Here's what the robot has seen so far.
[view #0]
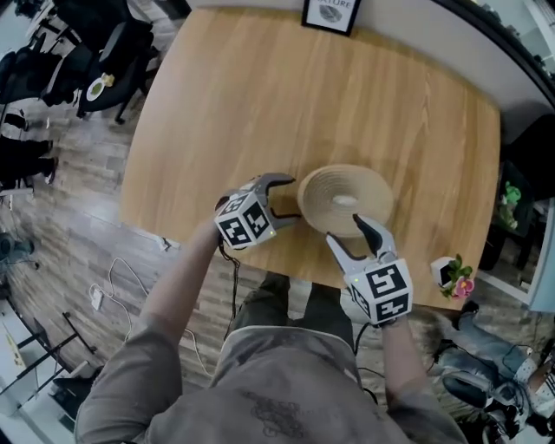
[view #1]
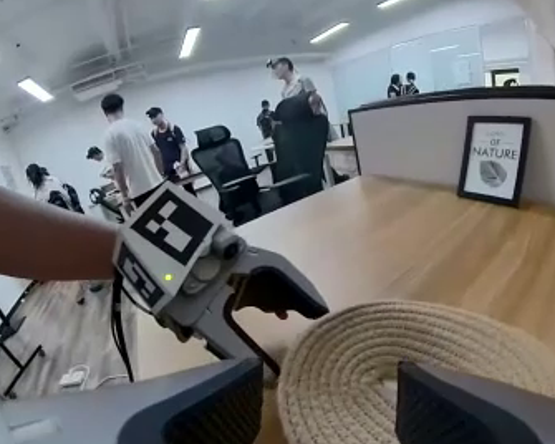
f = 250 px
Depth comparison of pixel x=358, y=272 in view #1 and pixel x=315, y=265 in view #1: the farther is pixel x=315, y=265 in view #1.
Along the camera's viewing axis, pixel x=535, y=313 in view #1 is 18.4 centimeters out.
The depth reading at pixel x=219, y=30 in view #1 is 459.8 centimeters.
